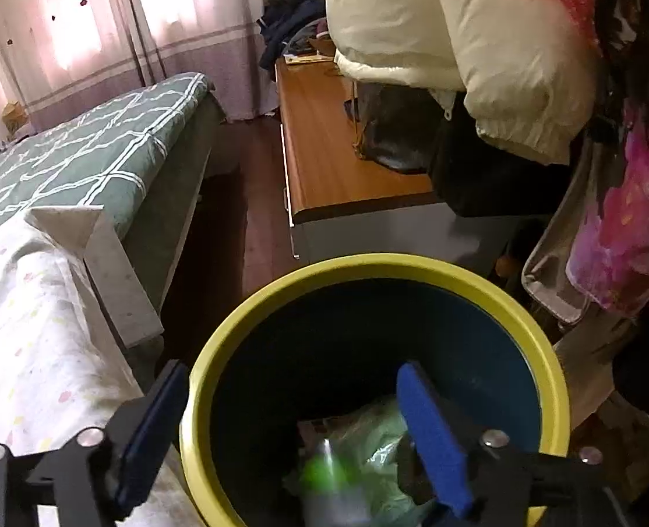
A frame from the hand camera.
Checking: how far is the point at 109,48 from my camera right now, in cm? 207.5
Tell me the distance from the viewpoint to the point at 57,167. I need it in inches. 39.6
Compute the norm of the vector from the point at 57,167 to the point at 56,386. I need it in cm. 126.1
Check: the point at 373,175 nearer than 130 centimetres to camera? yes
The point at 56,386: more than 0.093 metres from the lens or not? yes
